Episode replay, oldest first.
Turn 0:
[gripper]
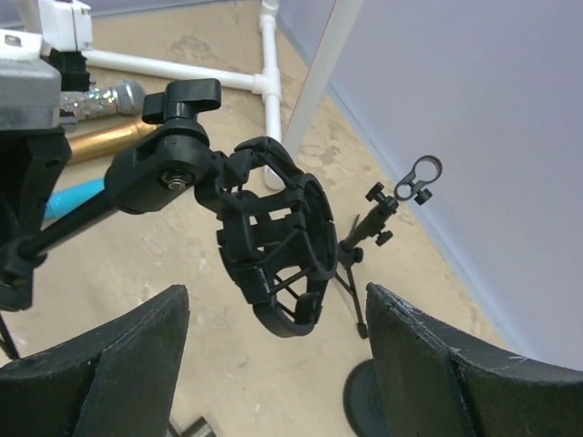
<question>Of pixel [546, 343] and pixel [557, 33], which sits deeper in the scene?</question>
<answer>pixel [546, 343]</answer>
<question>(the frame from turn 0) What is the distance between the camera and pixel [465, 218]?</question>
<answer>63 cm</answer>
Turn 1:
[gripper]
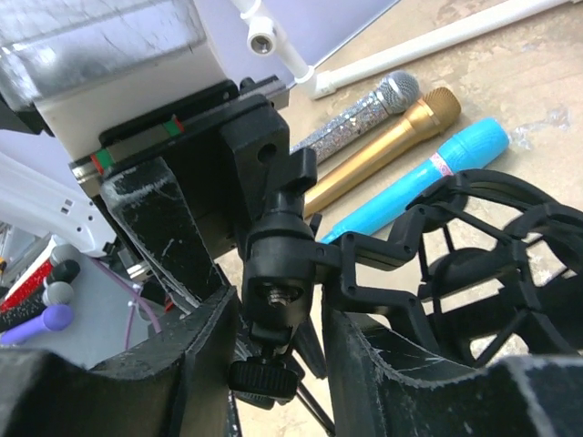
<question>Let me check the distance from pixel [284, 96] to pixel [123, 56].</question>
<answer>6 cm</answer>
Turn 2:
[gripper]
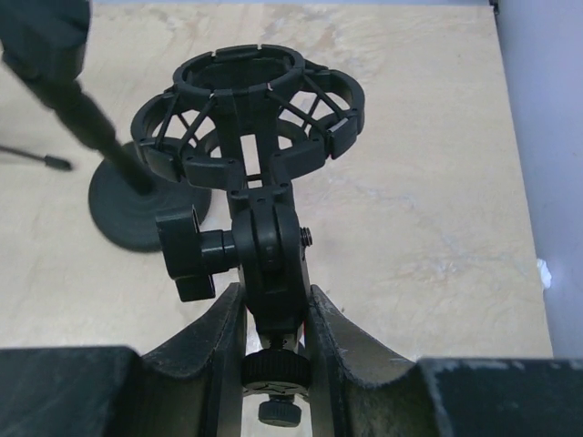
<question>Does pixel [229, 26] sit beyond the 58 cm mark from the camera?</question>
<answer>no</answer>
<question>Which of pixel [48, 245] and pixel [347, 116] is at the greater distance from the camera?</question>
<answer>pixel [48, 245]</answer>
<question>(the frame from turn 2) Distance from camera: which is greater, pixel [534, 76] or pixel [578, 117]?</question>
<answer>pixel [534, 76]</answer>
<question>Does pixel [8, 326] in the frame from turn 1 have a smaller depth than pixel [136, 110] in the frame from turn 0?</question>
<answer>no</answer>
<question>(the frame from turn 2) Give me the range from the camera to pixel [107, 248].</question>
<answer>35 cm</answer>
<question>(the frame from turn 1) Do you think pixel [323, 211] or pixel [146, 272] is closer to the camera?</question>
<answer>pixel [146, 272]</answer>
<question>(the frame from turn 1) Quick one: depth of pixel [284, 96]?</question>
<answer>15 cm</answer>
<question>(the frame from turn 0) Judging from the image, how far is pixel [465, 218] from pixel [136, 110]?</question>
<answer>54 cm</answer>
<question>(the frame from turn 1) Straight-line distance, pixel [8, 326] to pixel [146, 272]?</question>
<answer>79 cm</answer>
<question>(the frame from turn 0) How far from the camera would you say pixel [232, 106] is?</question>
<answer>67 cm</answer>
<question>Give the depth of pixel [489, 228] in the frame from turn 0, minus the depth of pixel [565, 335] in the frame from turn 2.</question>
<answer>26 cm</answer>
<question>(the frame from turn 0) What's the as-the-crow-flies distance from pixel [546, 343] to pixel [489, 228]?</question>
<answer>19 cm</answer>
